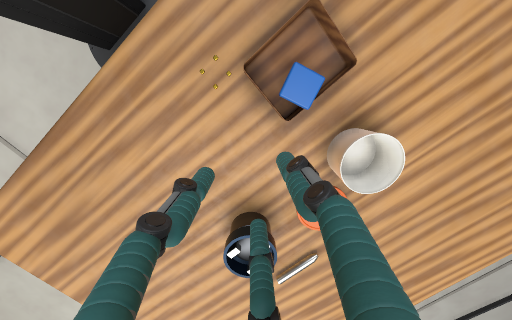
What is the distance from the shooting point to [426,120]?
0.418 meters

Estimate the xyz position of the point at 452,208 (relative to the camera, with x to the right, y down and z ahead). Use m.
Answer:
(0.489, 0.121, 0.488)

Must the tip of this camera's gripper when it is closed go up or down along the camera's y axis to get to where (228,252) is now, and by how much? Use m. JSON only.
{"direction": "down", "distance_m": 0.161}

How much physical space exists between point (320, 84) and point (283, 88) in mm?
63

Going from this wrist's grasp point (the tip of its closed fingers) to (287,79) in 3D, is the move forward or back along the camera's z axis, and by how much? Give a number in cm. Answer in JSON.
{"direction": "forward", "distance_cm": 16.5}

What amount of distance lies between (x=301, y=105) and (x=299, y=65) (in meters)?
0.064

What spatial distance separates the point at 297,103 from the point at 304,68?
56 mm

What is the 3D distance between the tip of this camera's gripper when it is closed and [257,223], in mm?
33

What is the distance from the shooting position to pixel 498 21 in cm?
36.2

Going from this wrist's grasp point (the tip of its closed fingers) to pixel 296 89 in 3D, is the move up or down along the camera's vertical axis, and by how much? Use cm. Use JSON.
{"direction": "up", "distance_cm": 14.9}

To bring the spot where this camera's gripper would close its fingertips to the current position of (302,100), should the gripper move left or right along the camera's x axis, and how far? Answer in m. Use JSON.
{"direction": "right", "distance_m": 0.086}

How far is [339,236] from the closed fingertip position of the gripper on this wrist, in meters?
0.107

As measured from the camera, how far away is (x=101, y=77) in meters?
0.380

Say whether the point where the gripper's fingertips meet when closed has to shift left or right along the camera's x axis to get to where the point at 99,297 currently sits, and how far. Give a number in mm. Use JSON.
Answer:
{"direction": "left", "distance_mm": 41}

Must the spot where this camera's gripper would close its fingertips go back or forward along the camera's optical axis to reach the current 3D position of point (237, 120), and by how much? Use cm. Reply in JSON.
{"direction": "forward", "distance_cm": 24.6}

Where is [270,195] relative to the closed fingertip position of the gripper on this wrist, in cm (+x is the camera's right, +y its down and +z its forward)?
(4.0, 5.6, 30.3)

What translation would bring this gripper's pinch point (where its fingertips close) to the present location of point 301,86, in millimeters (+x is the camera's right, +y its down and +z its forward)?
(83, -154, 168)

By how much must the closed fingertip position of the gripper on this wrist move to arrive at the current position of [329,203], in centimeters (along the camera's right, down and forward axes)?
(3.4, -1.2, -8.7)

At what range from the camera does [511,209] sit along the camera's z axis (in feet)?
1.612

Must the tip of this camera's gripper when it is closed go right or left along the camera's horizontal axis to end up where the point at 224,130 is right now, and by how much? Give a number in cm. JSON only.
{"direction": "left", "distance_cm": 6.2}
